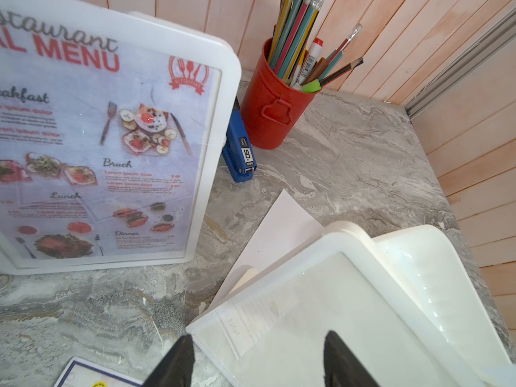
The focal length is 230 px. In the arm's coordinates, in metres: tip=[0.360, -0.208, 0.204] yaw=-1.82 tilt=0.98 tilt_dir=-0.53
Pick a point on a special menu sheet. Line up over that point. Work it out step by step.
Special menu sheet: at (72, 118)
Spot straight below the gripper: (192, 335)
Gap right in the image ≈ -0.098 m
Gap up in the image ≈ 0.100 m
Image right, in the arm's axes = (cos(yaw), sin(yaw)) = (cos(-1.82), sin(-1.82)) = (-0.247, -0.969)
Image up, in the arm's axes = (-sin(yaw), cos(yaw)) = (0.969, -0.247)
Move = gap right × image right + gap up × image up = -0.098 × (-0.247, -0.969) + 0.100 × (0.969, -0.247) = (0.121, 0.070) m
New position = tip + move = (0.360, -0.208) + (0.121, 0.070) = (0.481, -0.138) m
Distance to move = √(0.121² + 0.070²) = 0.140 m
Lined up already (within 0.02 m)? 0.140 ≥ 0.02, so no
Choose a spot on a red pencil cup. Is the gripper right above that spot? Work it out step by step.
Red pencil cup: at (274, 105)
Spot straight below the gripper: (192, 335)
Gap right in the image ≈ 0.062 m
Gap up in the image ≈ 0.254 m
Image right, in the arm's axes = (cos(yaw), sin(yaw)) = (cos(-1.82), sin(-1.82)) = (-0.247, -0.969)
Image up, in the arm's axes = (-sin(yaw), cos(yaw)) = (0.969, -0.247)
Move = gap right × image right + gap up × image up = 0.062 × (-0.247, -0.969) + 0.254 × (0.969, -0.247) = (0.231, -0.123) m
New position = tip + move = (0.360, -0.208) + (0.231, -0.123) = (0.591, -0.331) m
Distance to move = √(0.231² + (-0.123)²) = 0.262 m
Lined up (within 0.02 m)? 0.262 ≥ 0.02, so no
